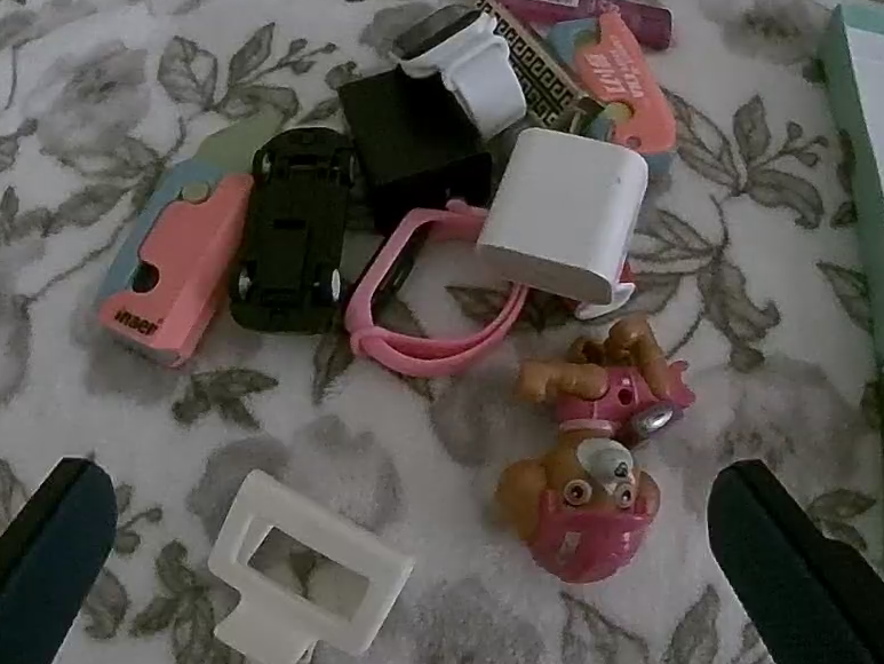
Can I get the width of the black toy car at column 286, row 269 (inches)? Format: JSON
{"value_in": 1.3}

